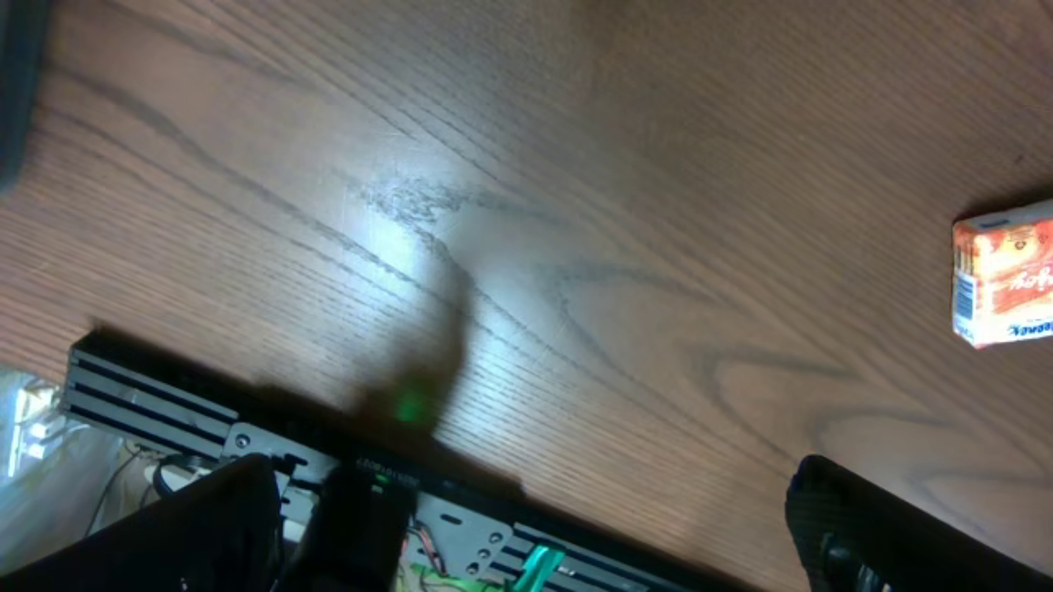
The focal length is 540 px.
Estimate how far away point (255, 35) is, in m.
0.258
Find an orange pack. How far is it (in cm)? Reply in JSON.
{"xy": [1004, 245], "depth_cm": 27.6}
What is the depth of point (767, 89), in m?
0.269
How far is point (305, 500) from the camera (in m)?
0.364
